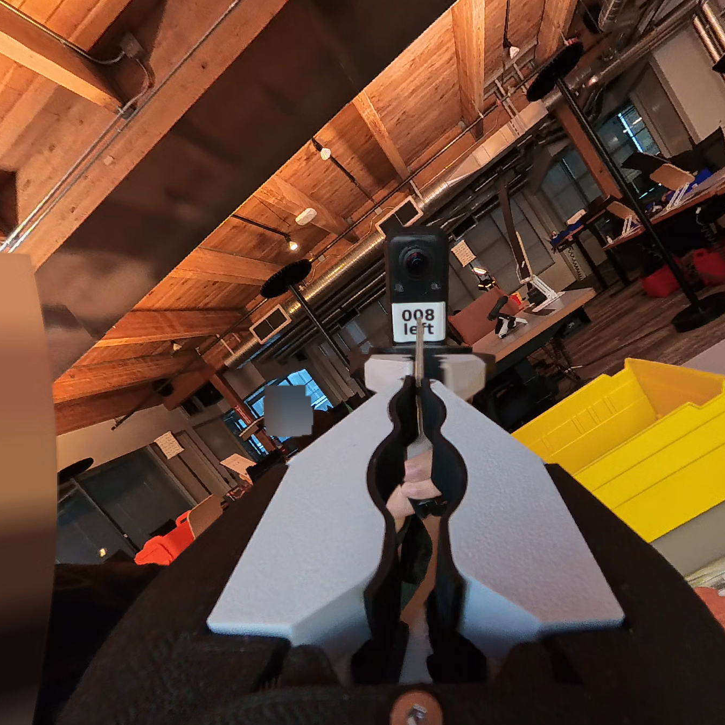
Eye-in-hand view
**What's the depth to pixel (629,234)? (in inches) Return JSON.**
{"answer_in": 153.9}

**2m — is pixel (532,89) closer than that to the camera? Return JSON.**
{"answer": false}

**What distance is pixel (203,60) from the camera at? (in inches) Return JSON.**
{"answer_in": 117.0}

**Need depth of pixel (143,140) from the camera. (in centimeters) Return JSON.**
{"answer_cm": 315.2}

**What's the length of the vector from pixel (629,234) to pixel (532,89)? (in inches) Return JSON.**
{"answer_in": 69.8}

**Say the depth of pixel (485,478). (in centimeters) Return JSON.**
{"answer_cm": 8.6}

